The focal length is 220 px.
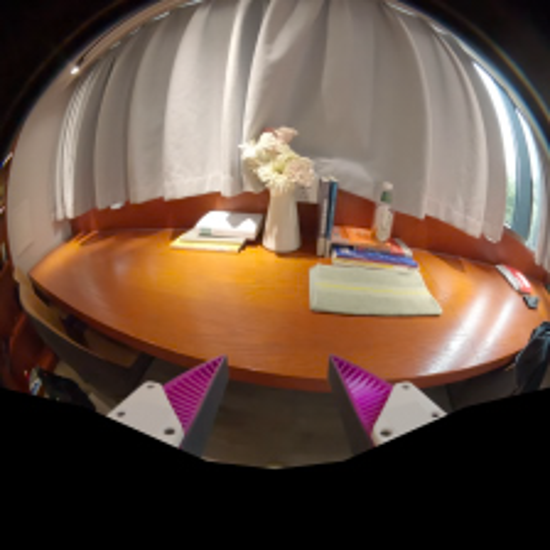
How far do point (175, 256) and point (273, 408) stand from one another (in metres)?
0.857

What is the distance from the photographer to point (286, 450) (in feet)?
2.411

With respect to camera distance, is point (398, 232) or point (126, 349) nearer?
point (126, 349)

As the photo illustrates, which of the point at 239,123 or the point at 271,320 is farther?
the point at 239,123

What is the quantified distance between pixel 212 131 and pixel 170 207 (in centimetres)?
41.4

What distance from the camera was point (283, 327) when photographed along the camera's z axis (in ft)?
1.363

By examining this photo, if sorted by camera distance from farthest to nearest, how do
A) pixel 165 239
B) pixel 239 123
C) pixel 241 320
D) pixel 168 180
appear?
1. pixel 165 239
2. pixel 168 180
3. pixel 239 123
4. pixel 241 320

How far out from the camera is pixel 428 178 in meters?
0.496

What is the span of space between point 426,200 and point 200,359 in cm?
76.3

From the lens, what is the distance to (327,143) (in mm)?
646

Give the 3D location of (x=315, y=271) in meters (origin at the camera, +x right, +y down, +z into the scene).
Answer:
(0.111, -0.009, 0.588)

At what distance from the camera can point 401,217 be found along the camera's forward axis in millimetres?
718

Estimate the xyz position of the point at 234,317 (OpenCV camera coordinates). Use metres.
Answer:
(-0.086, 0.091, 0.439)

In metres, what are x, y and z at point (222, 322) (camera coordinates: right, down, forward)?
(-0.109, 0.099, 0.425)

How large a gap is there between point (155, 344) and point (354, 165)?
80.8 centimetres

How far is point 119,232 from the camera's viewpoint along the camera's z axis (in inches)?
37.80

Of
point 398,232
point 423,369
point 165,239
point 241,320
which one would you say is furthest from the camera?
point 165,239

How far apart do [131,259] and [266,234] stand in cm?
51.9

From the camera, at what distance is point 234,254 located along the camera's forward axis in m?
0.687

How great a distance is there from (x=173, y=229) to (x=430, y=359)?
1.069 metres

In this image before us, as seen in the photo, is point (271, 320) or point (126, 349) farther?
point (126, 349)

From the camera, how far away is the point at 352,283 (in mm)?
535

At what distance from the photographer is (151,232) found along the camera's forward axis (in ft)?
2.989
